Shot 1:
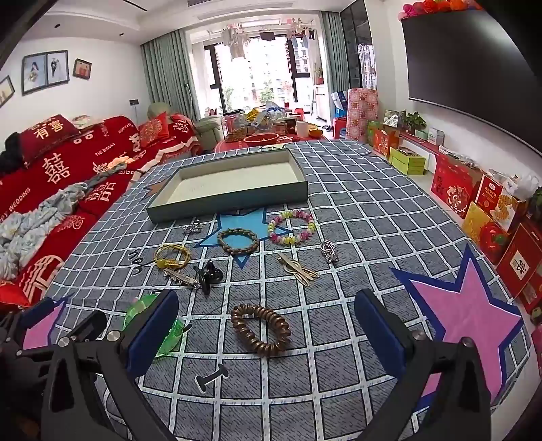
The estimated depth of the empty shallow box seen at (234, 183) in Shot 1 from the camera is 431 mm.
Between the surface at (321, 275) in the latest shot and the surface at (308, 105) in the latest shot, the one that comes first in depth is the surface at (321, 275) in the latest shot.
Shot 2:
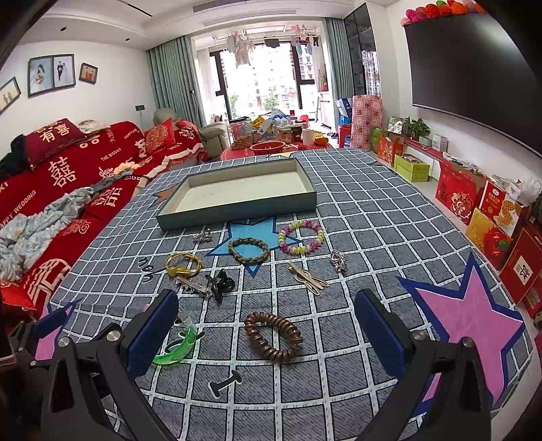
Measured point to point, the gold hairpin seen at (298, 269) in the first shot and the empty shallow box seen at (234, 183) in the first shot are 269 mm apart.
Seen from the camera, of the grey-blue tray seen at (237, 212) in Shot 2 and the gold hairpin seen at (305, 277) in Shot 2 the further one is the grey-blue tray.
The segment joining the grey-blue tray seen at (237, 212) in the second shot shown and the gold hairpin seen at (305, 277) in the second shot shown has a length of 170 mm.
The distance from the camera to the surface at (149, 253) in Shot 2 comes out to 316 mm.
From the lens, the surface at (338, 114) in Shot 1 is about 2780 mm away.
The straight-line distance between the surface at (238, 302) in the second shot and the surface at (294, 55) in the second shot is 5271 mm.
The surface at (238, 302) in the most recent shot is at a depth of 220 mm.
